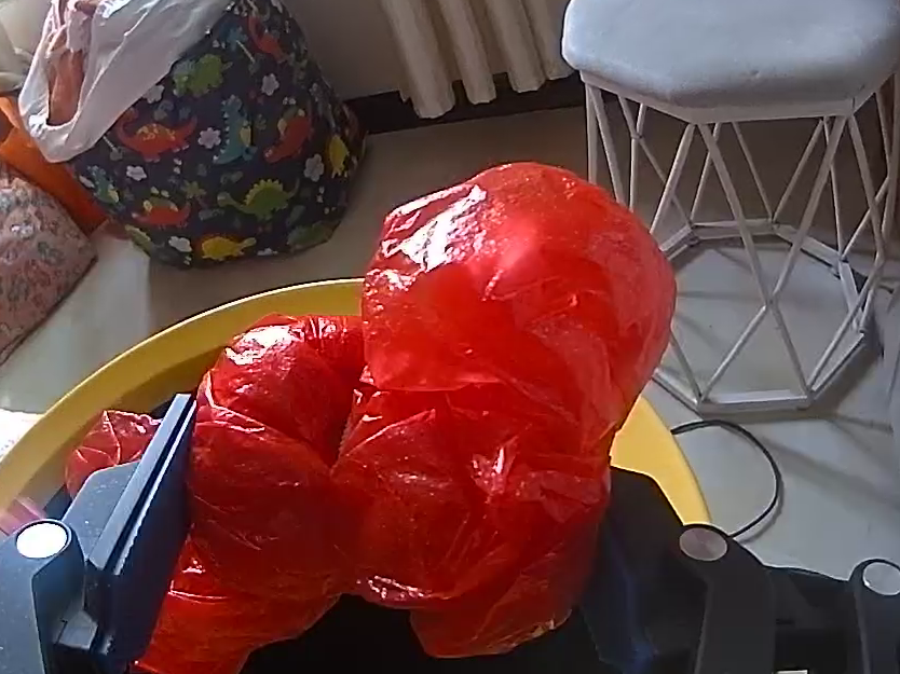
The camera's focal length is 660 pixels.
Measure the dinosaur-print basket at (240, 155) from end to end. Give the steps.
Actual size ≈ 48.9 cm
Opposite edges: (154, 258), (312, 58)
Apparent size = √((312 − 154)² + (258 − 58)²) = 255 px
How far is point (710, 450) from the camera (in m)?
0.67
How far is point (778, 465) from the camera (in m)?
0.61
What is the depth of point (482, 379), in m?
0.09
